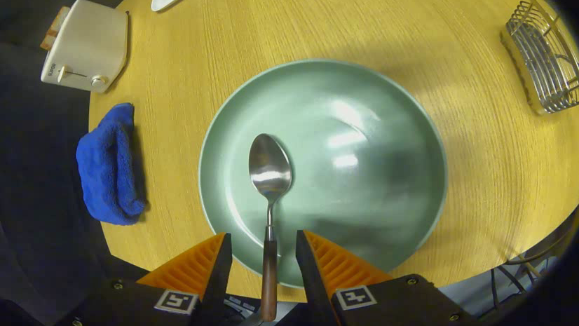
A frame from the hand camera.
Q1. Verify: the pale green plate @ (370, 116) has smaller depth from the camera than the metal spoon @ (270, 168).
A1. Yes

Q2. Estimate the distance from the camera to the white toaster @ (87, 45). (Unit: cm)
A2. 20.3 cm

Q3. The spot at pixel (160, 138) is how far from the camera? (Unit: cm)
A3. 24.5 cm

